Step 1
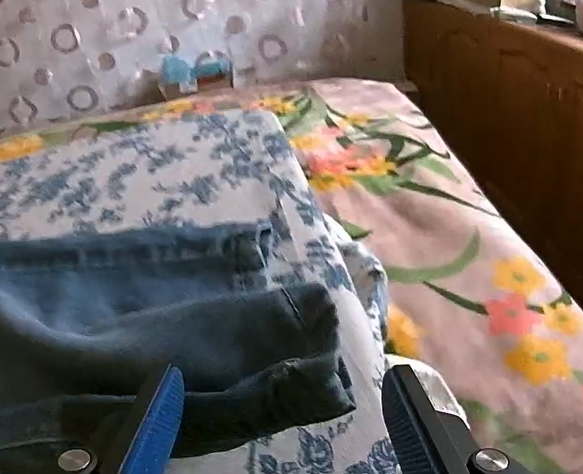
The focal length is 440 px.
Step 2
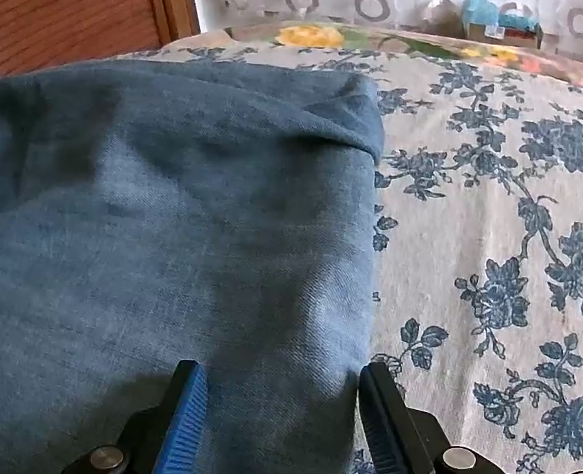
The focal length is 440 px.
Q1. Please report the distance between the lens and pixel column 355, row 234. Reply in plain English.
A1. 5.7 in, roughly.

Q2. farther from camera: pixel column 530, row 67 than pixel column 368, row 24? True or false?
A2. false

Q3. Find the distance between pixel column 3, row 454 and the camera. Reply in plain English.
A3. Looks like 3.9 in.

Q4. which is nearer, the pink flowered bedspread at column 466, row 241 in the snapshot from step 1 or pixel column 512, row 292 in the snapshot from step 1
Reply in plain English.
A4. pixel column 512, row 292 in the snapshot from step 1

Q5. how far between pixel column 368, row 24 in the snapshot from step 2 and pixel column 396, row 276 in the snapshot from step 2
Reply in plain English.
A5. Around 78.8 in, point to point.

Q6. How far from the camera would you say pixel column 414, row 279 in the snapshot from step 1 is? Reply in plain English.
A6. Depth: 27.6 in.

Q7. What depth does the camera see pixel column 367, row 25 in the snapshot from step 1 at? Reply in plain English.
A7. It's 78.2 in away.

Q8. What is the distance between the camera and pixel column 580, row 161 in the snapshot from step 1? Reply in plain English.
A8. Approximately 44.6 in.

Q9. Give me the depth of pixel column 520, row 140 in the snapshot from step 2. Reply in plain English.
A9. 7.5 in from the camera.

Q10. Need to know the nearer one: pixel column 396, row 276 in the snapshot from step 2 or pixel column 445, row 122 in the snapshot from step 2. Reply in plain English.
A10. Pretty sure it's pixel column 396, row 276 in the snapshot from step 2.

